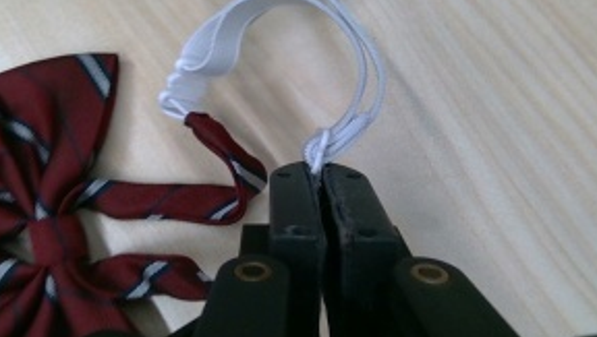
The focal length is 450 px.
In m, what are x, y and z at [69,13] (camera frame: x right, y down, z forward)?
(-0.086, -0.059, 0.163)

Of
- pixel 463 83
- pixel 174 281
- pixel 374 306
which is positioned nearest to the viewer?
pixel 374 306

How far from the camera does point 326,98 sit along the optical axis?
0.167m

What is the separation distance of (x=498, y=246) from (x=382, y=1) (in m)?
0.100

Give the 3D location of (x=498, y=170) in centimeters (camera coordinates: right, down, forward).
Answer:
(7.3, 0.1, 16.9)

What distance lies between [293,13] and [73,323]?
134 millimetres

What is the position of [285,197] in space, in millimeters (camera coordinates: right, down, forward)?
(-3, 6, 88)

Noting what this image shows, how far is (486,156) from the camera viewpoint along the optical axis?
16.9 centimetres

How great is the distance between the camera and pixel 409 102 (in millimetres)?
169

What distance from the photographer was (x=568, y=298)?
0.167m

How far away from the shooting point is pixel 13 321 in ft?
0.456

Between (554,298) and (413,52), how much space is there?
4.02 inches

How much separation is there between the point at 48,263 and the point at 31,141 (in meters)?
0.044

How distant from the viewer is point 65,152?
146 millimetres

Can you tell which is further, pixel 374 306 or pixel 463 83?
pixel 463 83

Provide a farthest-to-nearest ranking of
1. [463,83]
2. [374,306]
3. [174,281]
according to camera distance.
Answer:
[463,83] → [174,281] → [374,306]

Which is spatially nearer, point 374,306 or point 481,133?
point 374,306

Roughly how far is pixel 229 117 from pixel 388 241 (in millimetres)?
103

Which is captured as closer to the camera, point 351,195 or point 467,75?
point 351,195

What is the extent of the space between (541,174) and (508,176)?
0.012 m

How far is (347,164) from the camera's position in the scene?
0.166 meters

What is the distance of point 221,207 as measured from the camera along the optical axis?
0.158 metres

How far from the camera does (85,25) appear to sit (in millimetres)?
163
